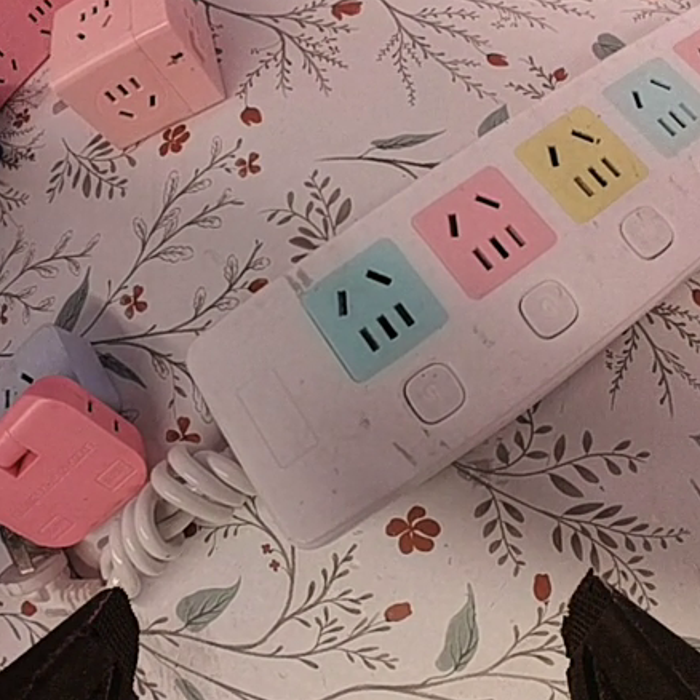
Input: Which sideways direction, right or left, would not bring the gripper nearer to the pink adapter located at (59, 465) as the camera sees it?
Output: Right.
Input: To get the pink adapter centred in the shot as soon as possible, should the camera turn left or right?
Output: Left.
